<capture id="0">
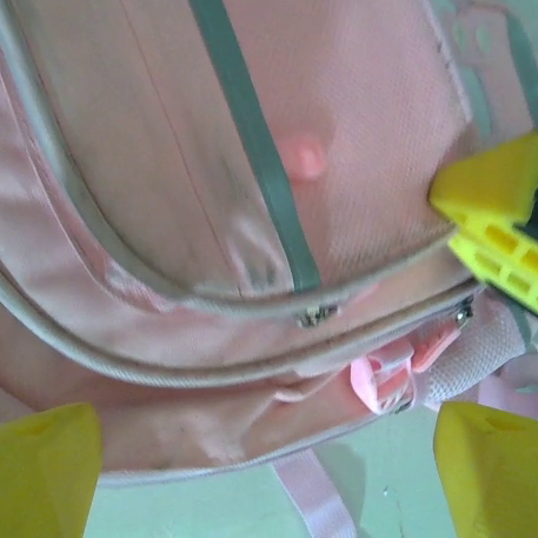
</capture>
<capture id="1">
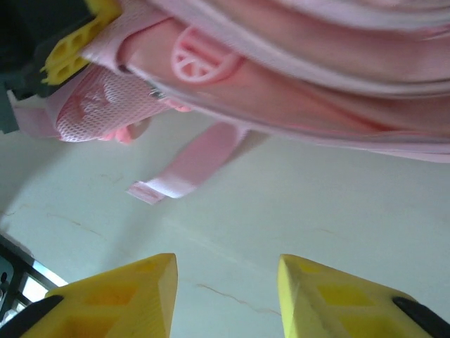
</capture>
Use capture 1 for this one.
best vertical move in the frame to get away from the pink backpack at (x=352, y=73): down
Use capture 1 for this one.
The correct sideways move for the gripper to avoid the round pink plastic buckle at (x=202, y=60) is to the right.
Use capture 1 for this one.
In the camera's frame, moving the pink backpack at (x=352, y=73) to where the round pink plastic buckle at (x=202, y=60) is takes 0.064 metres to the left, 0.015 metres up and 0.024 metres forward.
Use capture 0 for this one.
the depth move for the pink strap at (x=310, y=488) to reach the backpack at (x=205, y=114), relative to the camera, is closer
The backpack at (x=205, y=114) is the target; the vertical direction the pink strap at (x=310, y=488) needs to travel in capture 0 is up.
